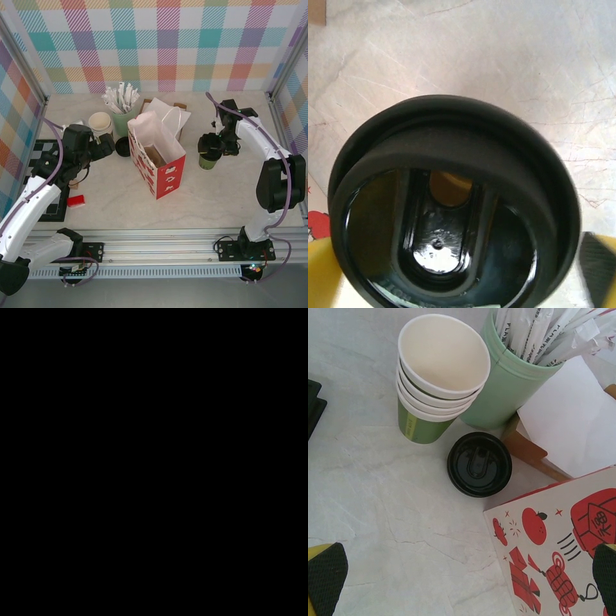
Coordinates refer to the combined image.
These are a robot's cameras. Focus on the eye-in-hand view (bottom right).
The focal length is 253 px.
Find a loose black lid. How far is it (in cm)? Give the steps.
Location: (479, 464)
Endpoints: (456, 441), (502, 488)
Span in pixels = sqrt((502 - 456)^2 + (488 - 441)^2) = 66 px
True span ≈ 9.1 cm
Depth = focal length * true span / span in pixels = 253 * 9.1 / 66 = 34.9 cm
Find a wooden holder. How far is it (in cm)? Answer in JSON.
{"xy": [581, 426], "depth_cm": 41.7}
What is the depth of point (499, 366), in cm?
27.9
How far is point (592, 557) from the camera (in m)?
0.190
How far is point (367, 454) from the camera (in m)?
0.332
